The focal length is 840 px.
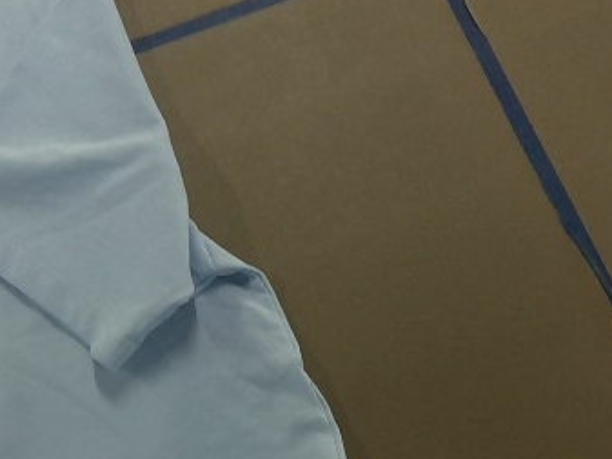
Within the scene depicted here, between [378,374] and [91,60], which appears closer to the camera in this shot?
[378,374]

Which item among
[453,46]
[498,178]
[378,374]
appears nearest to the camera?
[378,374]

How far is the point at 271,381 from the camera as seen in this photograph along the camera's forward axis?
1.367ft

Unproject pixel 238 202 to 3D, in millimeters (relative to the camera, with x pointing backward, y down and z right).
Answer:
(-461, -15, -37)

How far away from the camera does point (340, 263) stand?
444mm

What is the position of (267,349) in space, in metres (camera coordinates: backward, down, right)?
(-0.423, 0.061, -0.019)

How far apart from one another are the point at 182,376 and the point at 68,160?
5.51 inches

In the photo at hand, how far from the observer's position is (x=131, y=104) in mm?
477

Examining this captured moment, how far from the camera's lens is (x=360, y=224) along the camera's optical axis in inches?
17.81

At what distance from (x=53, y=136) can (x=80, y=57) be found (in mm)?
51

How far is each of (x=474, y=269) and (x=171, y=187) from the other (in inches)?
6.50

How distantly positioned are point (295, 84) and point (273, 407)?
186 millimetres

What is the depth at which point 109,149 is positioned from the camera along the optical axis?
18.26 inches

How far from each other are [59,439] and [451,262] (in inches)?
8.62

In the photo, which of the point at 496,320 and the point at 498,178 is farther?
the point at 498,178

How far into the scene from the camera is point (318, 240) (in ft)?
1.475

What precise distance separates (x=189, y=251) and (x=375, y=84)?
0.140 meters

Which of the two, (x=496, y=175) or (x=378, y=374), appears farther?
(x=496, y=175)

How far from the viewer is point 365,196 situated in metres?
0.458

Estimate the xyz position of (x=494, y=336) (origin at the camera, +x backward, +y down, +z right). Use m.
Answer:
(-0.426, 0.053, 0.093)

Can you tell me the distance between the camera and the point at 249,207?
459mm

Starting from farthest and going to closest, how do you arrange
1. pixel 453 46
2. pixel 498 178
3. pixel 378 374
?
pixel 453 46 → pixel 498 178 → pixel 378 374

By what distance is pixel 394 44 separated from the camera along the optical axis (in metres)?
0.494
